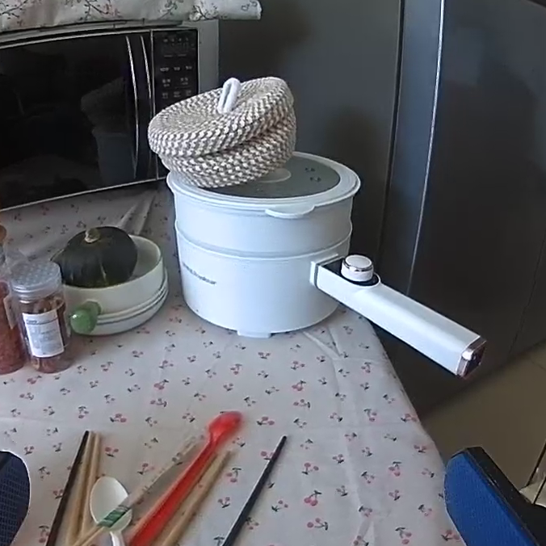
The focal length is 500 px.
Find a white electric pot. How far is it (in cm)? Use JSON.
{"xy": [266, 262], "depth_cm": 54.7}
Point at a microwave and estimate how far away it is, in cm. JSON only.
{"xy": [27, 116], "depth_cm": 62.1}
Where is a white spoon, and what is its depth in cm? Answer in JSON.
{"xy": [108, 492], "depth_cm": 39.8}
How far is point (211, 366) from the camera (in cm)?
57.0
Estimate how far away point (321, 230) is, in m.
0.54
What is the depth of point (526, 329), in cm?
97.6
